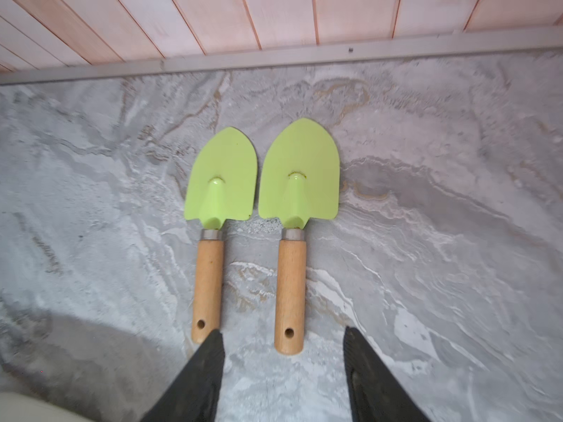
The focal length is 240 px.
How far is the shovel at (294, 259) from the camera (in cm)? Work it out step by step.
True span ~ 18.4 cm
Opposite edges: (288, 354), (303, 118)
Apparent span = sqrt((303 - 288)**2 + (354 - 118)**2) = 236 px
Depth = focal length * true span / apparent span = 240 * 18.4 / 236 = 18.7 cm
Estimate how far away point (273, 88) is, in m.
0.237
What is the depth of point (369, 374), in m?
0.069
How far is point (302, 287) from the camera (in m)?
0.177
